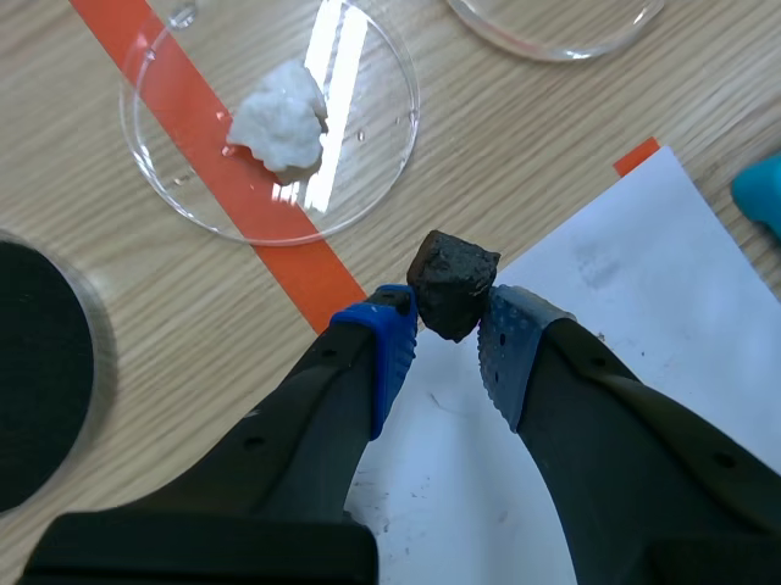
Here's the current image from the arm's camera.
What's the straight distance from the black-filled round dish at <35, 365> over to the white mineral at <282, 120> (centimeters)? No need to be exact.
They're about 10 cm apart.

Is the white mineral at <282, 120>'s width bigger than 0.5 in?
Yes.

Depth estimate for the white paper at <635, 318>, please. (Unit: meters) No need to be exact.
Looks like 0.16 m.

